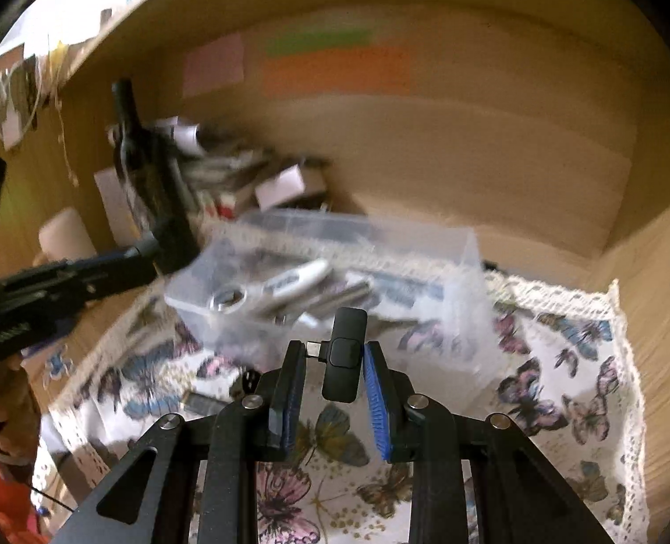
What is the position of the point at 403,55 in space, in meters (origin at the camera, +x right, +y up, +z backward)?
(0.080, 0.253, -0.237)

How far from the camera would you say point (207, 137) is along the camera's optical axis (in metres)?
0.31

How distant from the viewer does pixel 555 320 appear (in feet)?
0.78

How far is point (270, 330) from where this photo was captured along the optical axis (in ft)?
0.57

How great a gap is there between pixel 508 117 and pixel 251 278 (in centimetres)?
36.7

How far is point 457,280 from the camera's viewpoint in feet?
0.93

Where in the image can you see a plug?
[344,354]

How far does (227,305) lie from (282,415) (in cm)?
18.8

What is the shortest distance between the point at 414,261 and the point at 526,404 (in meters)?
0.20

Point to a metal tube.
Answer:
(339, 296)

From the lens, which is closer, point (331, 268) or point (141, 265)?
point (141, 265)

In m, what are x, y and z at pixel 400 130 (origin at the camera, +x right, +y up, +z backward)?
(0.081, 0.176, -0.302)

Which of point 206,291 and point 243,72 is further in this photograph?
point 243,72

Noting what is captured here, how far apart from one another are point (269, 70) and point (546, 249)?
460 mm

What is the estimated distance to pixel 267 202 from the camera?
345 millimetres

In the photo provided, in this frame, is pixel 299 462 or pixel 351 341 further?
pixel 299 462

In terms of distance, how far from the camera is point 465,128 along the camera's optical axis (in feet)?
0.87

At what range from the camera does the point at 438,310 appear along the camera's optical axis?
0.27 m

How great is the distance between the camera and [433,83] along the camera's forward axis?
0.812 ft

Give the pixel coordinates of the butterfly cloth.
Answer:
(561,389)
